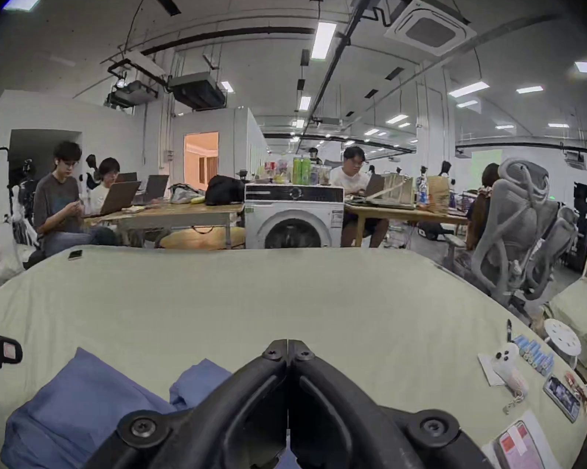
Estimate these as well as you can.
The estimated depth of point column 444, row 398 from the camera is 20.5 cm.
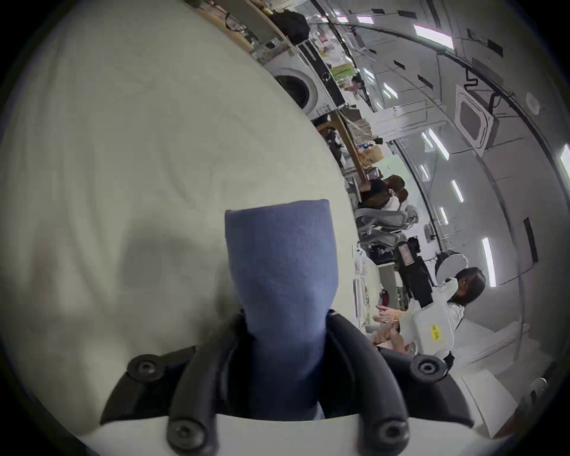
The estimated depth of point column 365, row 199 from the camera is 156.2 cm.
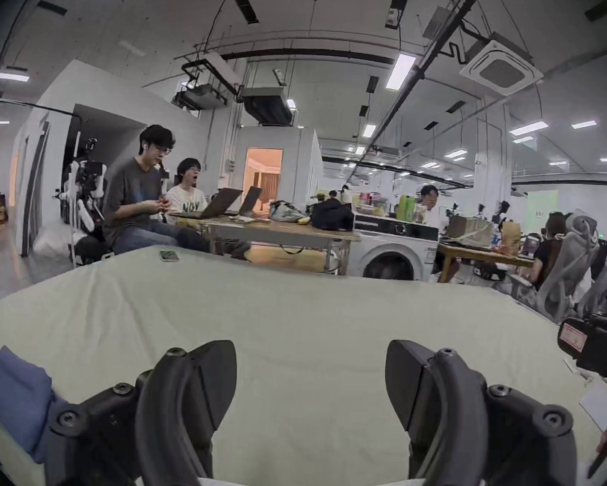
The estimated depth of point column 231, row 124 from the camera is 543.8 cm.
